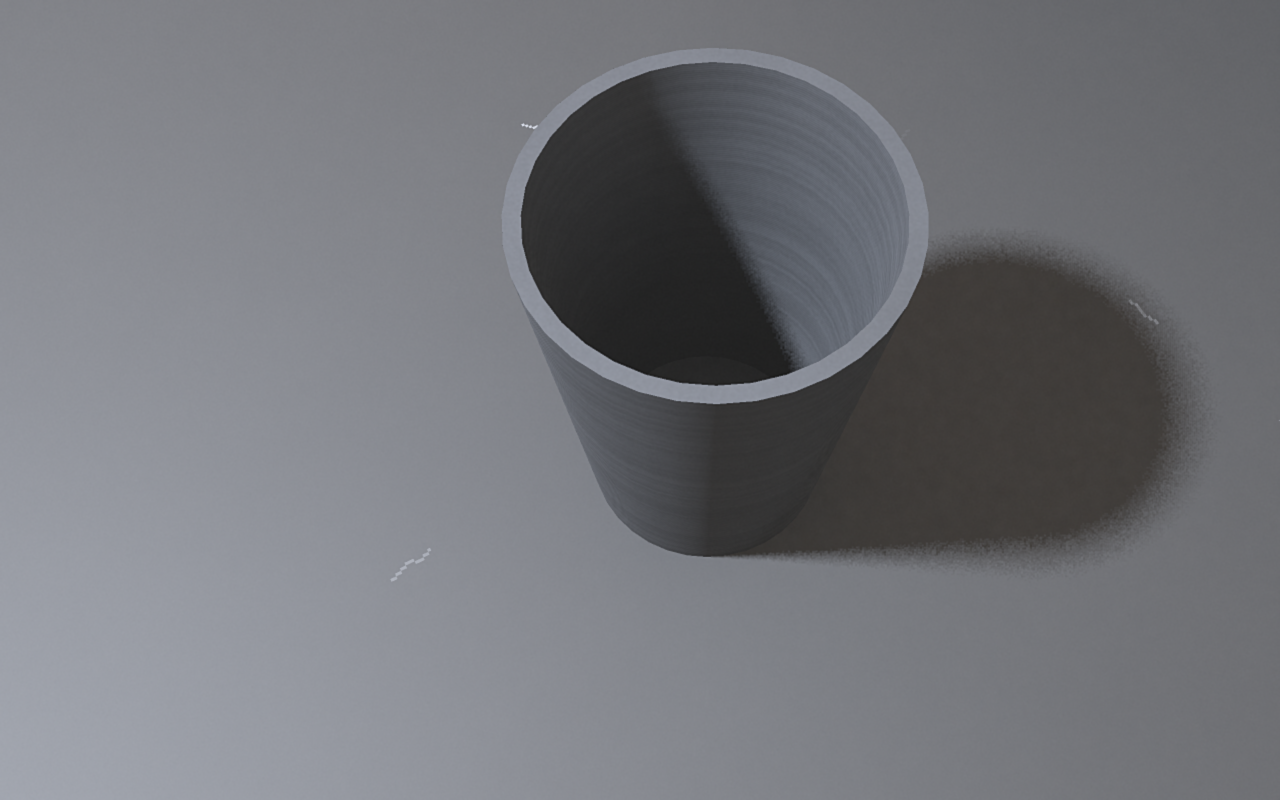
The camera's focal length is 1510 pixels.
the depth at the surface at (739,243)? I'd estimate 28.7 centimetres.
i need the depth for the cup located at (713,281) It's roughly 29.7 centimetres from the lens.
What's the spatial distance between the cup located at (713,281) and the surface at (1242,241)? Close to 12.4 centimetres.
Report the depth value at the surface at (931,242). I'd say 33.5 centimetres.
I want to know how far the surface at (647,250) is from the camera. About 28.6 centimetres.
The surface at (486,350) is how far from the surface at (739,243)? My estimate is 6.7 centimetres.
